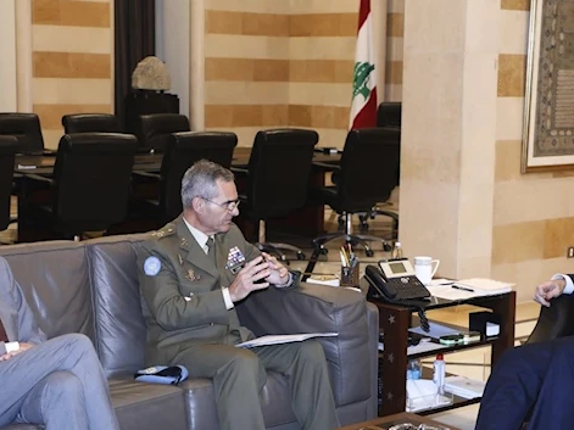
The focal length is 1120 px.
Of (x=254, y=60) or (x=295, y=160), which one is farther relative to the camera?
(x=254, y=60)

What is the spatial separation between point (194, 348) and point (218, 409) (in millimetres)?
285

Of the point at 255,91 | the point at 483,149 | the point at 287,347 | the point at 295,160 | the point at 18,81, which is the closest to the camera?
the point at 287,347

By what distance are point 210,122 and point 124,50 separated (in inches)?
48.7

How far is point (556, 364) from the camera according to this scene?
164 inches

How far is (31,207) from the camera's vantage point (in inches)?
308

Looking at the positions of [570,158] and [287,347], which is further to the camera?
[570,158]

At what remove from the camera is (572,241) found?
7823 millimetres

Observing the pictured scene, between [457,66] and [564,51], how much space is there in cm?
90

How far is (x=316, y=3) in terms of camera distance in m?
12.9

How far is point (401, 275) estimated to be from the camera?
4.84 m

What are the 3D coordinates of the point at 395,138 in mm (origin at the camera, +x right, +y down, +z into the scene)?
(858, -608, 8851)

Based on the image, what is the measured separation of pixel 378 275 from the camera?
15.6 ft

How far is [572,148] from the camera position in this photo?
7570 millimetres

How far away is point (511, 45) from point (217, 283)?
3.40 metres

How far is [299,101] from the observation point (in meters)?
13.4

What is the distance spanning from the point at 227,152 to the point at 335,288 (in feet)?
12.2

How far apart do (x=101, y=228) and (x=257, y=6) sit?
19.4 ft

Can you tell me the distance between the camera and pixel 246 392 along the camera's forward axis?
4043mm

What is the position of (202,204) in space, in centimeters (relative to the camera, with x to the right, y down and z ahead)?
(-33, -4, 442)

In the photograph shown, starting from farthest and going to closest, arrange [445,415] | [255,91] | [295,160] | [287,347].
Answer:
[255,91], [295,160], [445,415], [287,347]

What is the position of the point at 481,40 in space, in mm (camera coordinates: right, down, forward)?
(1208, -1080, 6917)
